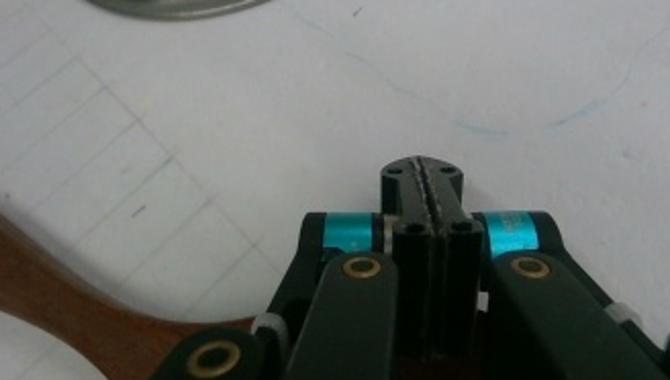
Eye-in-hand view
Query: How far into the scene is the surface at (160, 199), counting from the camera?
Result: ~0.127m
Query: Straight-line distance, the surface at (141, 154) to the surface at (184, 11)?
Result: ~0.052m
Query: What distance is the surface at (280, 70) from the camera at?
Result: ~0.136m
